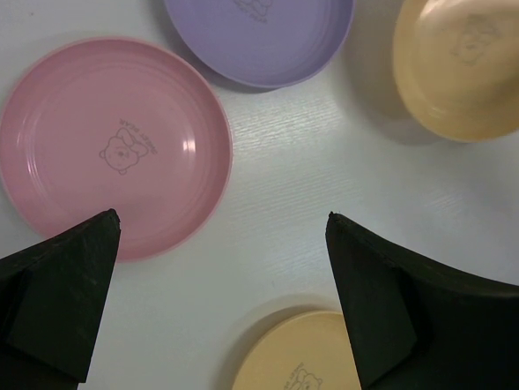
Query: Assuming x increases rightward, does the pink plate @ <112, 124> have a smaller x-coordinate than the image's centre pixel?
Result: yes
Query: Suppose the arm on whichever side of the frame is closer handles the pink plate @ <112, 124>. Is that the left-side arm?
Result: yes
